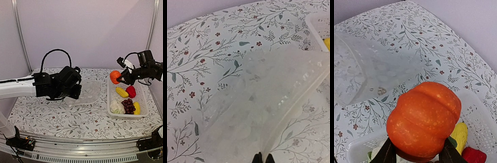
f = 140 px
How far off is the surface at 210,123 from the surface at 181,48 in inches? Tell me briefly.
Around 10.8 inches.

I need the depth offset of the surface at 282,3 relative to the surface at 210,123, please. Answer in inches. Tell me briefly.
About 7.7 inches.

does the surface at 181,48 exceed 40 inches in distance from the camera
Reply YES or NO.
NO.

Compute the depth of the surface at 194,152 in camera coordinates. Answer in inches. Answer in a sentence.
Its depth is about 11.3 inches.

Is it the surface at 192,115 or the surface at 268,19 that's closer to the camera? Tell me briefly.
Closer: the surface at 192,115

